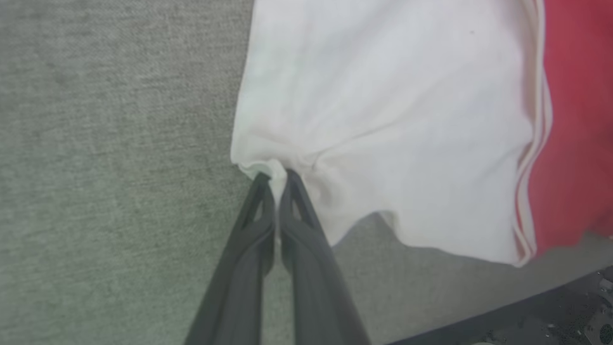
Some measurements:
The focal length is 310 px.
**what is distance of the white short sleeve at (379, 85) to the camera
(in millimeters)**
about 109 millimeters

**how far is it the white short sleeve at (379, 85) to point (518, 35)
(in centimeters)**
about 6.2 centimeters

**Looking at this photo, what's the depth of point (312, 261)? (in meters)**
about 0.071 meters

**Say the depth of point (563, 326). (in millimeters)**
about 430 millimeters

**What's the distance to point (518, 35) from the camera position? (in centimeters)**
about 12.0 centimeters

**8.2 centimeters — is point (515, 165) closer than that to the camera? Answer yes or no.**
no

